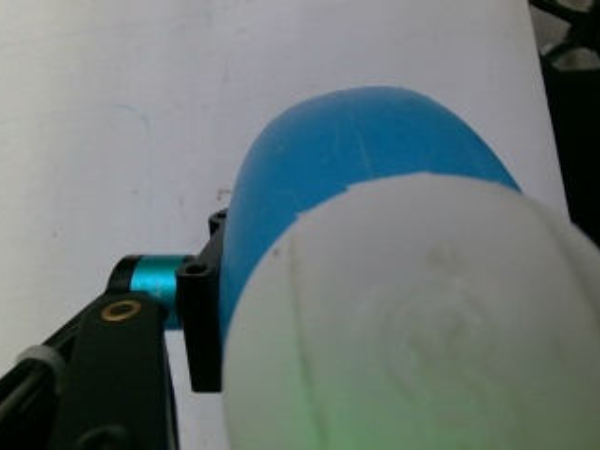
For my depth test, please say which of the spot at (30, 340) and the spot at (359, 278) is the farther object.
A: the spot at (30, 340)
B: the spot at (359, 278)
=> A
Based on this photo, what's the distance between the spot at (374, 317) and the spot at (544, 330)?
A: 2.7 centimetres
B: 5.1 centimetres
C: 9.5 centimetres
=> A
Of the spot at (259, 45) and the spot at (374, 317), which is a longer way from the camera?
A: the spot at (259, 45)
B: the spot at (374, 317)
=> A
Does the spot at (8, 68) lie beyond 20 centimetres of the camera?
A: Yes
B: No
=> A
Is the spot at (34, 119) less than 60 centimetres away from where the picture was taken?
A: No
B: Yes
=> B
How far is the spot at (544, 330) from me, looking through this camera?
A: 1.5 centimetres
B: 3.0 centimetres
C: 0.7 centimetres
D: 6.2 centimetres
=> D
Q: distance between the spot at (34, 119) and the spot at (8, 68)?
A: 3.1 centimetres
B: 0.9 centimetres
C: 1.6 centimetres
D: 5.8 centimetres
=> D
